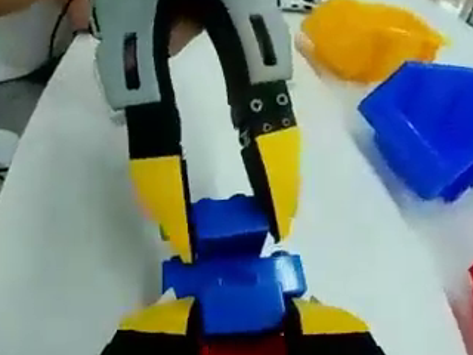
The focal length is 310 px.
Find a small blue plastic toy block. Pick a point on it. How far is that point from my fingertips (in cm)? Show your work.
Where the fingertips would meet: at (267, 281), depth ~ 12.8 cm
Small blue plastic toy block: at (229, 225), depth ~ 12.9 cm
Forward = object depth - fingertip depth = 12.9 - 12.8 = 0.1 cm
Right of the fingertips ~ -1.6 cm
Down from the fingertips ~ -2.5 cm
Distance = sqrt(forward**2 + right**2 + down**2) = sqrt(0.1**2 + (-1.6)**2 + (-2.5)**2) = 3.0 cm
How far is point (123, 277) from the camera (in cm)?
16.7
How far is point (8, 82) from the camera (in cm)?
48.0
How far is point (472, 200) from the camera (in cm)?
24.0
